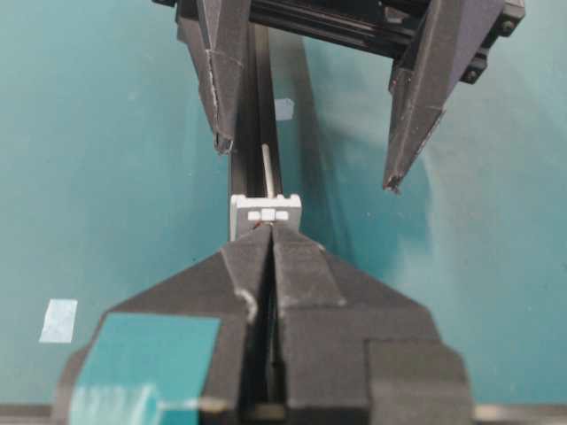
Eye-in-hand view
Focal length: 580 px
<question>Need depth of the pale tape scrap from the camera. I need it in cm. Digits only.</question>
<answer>20.7</answer>
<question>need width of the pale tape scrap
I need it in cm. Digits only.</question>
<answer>1.2</answer>
